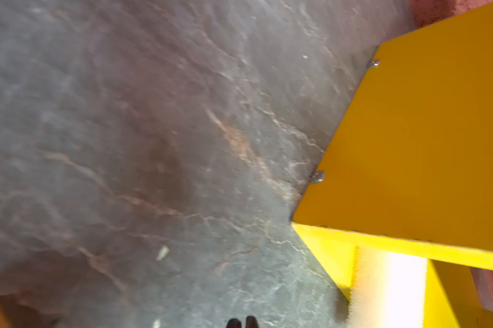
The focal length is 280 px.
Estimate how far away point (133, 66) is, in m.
0.12
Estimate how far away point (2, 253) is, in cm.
8.8
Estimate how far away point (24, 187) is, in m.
0.09
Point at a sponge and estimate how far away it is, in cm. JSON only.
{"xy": [385, 321], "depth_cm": 18.2}
